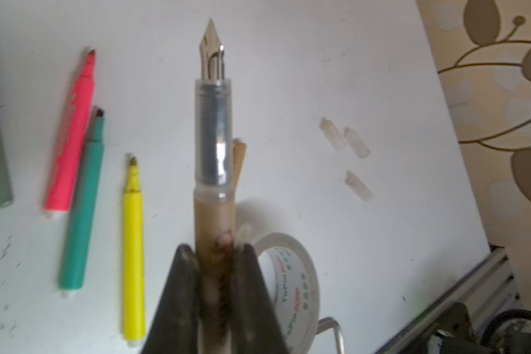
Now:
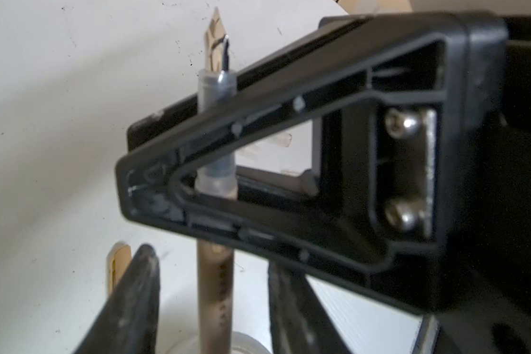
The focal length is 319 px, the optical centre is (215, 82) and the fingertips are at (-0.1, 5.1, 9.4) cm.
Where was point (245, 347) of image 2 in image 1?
[297, 249]
